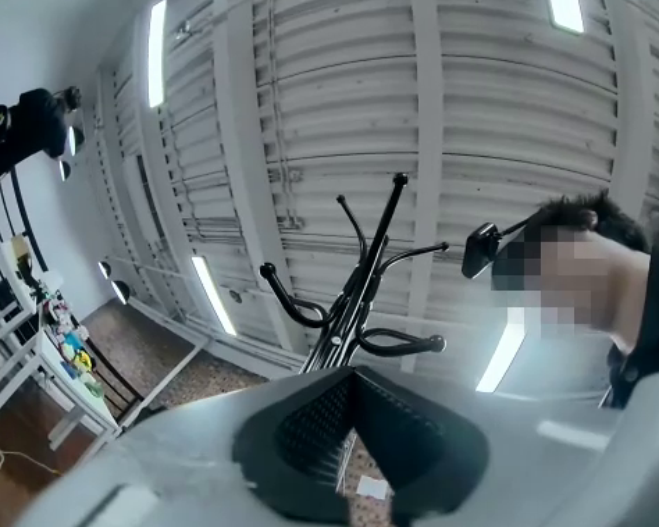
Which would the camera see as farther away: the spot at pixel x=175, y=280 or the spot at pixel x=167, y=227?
The spot at pixel x=175, y=280
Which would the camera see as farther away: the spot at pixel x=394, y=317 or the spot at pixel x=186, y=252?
The spot at pixel x=186, y=252
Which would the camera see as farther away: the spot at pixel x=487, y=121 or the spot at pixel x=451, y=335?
The spot at pixel x=451, y=335
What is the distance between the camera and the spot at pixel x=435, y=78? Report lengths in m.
0.93 metres
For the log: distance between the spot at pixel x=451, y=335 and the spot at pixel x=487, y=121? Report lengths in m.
2.15 metres
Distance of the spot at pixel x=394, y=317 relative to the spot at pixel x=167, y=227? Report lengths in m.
3.42 metres
